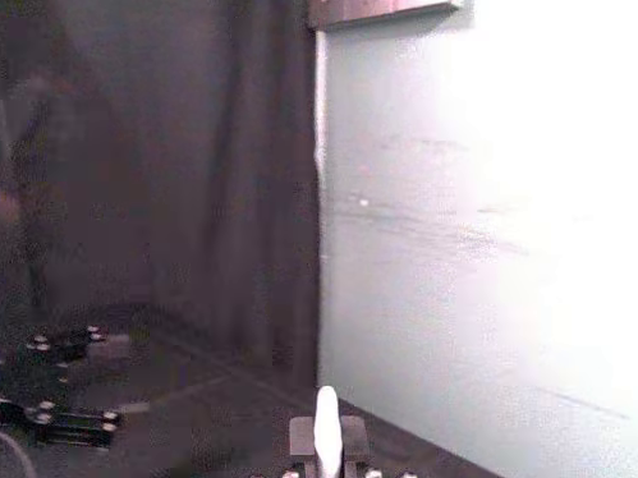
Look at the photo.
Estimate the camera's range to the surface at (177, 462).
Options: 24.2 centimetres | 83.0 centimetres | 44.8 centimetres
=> 44.8 centimetres
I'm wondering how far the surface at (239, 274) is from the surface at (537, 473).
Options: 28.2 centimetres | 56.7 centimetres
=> 56.7 centimetres
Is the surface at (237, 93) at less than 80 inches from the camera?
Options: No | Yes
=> Yes
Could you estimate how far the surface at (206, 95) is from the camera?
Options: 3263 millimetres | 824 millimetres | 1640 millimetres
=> 824 millimetres
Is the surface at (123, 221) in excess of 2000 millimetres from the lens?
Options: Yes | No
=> No
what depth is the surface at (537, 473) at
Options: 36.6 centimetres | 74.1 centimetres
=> 74.1 centimetres
